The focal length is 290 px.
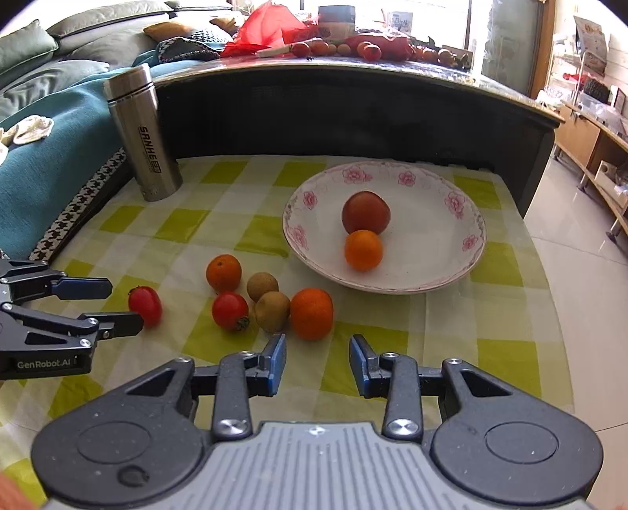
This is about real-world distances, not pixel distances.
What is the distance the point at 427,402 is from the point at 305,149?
0.349 meters

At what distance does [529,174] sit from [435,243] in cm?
23.9

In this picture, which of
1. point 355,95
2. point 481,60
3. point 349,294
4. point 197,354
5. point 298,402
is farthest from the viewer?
point 481,60

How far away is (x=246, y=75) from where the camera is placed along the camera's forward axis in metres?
0.306

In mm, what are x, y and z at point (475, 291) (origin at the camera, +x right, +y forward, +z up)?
(138, 227, -16)

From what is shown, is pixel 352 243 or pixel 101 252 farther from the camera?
pixel 101 252

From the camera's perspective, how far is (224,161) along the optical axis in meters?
0.406

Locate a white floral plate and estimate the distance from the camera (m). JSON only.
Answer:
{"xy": [463, 251], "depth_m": 0.232}

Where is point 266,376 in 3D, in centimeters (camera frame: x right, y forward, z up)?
(-1.7, 9.5, -3.6)

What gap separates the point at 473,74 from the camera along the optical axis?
17.80 inches

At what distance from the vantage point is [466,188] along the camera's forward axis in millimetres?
317

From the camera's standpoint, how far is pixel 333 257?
256 mm

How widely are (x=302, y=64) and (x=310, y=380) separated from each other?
1.108 ft

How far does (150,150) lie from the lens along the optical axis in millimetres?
305

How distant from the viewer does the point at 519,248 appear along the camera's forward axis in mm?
252

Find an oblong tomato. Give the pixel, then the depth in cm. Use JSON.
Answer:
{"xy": [145, 305], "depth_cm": 21.3}

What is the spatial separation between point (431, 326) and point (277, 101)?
325mm

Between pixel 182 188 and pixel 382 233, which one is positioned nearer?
pixel 382 233

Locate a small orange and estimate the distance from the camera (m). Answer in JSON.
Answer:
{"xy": [364, 250], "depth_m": 0.226}

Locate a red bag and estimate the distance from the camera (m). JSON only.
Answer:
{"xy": [271, 28], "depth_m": 0.475}

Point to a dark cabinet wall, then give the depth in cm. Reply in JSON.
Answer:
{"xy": [353, 114], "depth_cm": 33.3}

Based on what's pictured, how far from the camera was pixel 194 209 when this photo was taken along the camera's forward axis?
0.332 meters

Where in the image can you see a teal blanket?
[47,149]
